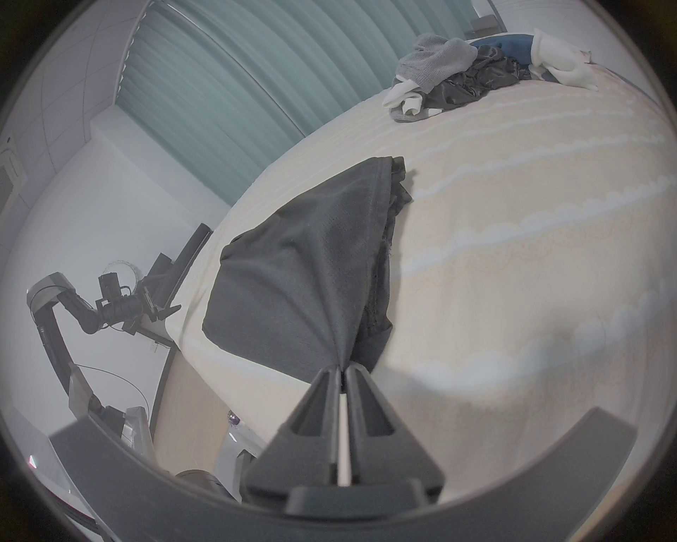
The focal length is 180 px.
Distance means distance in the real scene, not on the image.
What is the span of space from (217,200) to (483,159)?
2.908 m

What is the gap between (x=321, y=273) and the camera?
0.114 m

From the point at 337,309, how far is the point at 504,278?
9.7 cm

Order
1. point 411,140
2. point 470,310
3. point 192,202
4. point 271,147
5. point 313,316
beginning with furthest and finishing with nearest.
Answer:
1. point 192,202
2. point 271,147
3. point 411,140
4. point 313,316
5. point 470,310

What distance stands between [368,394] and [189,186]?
2.928 m

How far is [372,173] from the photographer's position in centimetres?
15.3

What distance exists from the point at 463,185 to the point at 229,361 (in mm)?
313

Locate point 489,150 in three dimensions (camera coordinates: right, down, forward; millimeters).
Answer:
(152, -121, 130)

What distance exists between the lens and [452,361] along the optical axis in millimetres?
77

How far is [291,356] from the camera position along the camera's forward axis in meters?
0.124

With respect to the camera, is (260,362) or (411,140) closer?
(260,362)

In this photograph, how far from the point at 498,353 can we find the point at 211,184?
114.07 inches

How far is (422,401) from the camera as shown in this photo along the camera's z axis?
0.246ft

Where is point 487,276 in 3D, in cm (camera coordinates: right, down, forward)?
(8.6, 0.3, 8.8)

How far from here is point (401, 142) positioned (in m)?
0.238

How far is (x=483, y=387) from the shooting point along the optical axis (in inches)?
2.43

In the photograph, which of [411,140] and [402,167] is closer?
[402,167]

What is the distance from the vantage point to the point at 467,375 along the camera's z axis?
2.73 inches

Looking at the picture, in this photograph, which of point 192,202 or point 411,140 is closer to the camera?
point 411,140

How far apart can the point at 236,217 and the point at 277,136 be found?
125.4 centimetres

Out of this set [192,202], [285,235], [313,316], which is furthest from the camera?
[192,202]

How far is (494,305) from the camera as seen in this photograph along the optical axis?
7.8 centimetres

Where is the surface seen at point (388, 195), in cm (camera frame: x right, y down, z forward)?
(4.1, -6.2, 14.2)
